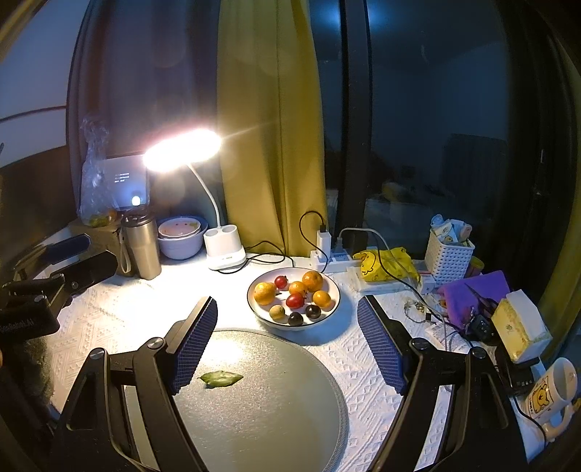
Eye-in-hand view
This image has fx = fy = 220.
From where the picture was taken, the spot at pixel [355, 238] is about 0.509 metres away.
The spot at pixel [287, 400] lies at a distance from the spot at pixel [253, 407] of about 0.045 metres.
Between the spot at pixel [407, 199] and the spot at pixel [287, 400], the one closer to the camera is the spot at pixel [287, 400].
The z-distance from the camera to the spot at pixel [321, 67] is 0.430 metres.
